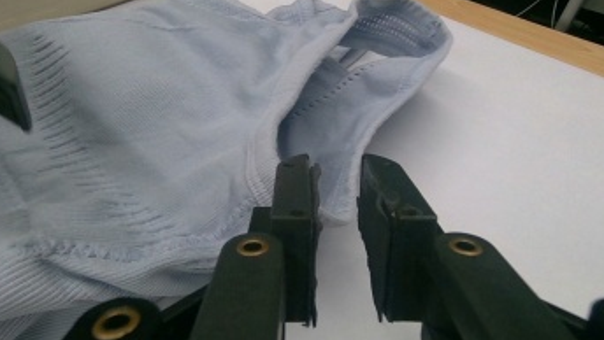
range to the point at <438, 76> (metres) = 0.282
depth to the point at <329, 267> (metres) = 0.177
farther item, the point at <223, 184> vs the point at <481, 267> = point at <223, 184>
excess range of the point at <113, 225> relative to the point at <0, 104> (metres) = 0.065
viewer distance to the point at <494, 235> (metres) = 0.190
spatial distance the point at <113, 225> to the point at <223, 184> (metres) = 0.051
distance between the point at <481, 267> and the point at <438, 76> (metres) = 0.245
